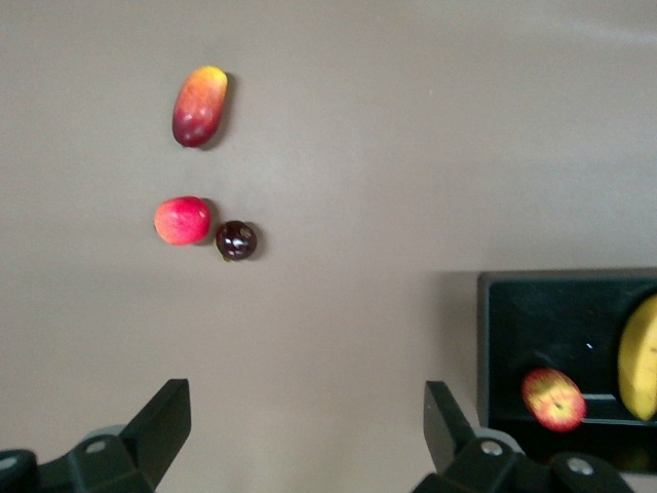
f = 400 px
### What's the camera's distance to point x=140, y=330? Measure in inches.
26.6 in

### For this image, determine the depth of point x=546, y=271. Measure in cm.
55.4 cm

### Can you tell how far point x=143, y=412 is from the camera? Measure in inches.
4.8 in

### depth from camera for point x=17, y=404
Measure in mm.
737 mm

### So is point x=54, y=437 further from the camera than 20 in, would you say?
Yes

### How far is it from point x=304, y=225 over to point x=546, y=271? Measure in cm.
35.3 cm

